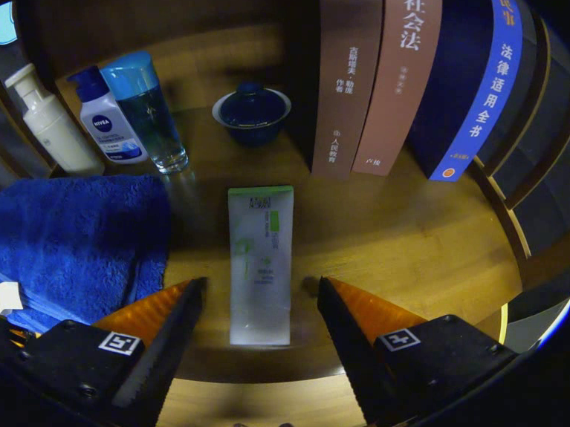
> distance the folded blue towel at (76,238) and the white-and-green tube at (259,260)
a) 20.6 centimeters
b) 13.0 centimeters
b) 13.0 centimeters
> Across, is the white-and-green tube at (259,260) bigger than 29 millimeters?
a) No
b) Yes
b) Yes
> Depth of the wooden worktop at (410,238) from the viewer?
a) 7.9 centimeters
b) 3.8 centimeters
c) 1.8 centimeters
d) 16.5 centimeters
d) 16.5 centimeters
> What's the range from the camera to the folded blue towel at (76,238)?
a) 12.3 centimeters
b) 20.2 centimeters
a) 12.3 centimeters
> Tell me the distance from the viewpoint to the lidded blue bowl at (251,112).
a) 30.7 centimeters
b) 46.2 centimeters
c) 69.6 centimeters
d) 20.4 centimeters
d) 20.4 centimeters
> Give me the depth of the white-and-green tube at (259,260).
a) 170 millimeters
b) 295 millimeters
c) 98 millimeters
a) 170 millimeters
